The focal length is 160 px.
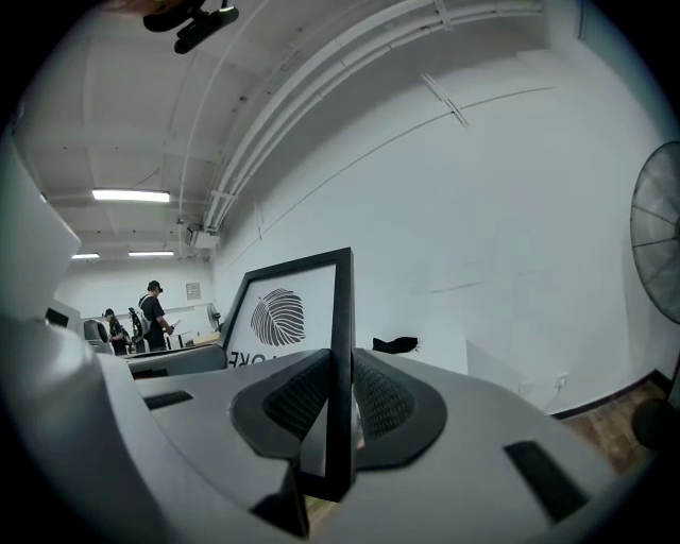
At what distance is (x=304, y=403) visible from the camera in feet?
0.237

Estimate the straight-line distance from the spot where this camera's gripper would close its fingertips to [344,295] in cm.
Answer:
4.2

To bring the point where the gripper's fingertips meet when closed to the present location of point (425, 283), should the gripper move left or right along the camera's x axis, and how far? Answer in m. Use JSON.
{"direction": "right", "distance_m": 0.529}

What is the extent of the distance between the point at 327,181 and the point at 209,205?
2.470 meters

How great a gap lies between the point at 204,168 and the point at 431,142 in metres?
3.400

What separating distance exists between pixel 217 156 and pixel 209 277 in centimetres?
457.9

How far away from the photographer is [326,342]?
0.389 feet

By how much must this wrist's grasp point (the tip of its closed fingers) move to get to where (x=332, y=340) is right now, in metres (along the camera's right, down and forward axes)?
(0.000, 0.000, 0.010)

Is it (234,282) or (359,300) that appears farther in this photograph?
(234,282)

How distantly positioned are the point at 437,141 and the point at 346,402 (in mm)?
1318

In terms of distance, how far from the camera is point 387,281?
1082 millimetres

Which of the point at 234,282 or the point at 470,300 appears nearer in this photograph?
the point at 470,300

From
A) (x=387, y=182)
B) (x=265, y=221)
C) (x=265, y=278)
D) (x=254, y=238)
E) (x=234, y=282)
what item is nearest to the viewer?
(x=265, y=278)

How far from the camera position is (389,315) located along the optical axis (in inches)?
42.55

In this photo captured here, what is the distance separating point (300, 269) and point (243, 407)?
0.417 ft

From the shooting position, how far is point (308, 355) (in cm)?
9.4

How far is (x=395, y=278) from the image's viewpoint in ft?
3.428

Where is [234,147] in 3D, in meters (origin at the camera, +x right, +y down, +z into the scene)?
(-1.499, -1.740, 1.681)

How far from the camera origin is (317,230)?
1.481 meters

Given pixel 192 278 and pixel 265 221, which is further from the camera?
pixel 192 278

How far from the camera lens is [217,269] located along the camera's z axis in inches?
166.02

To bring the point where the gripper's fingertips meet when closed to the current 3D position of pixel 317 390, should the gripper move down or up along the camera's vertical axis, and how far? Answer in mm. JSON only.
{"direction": "down", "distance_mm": 21}

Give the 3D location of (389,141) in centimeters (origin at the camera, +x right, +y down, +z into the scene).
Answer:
(36.3, -96.4, 98.7)

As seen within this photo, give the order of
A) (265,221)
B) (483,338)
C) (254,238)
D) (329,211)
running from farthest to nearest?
(254,238) > (265,221) > (329,211) > (483,338)

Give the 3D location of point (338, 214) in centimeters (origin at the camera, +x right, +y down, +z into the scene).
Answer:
(-2.1, -47.8, 131.5)

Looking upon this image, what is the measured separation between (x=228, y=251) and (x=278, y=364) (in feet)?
13.653

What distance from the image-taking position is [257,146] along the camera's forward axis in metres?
1.342
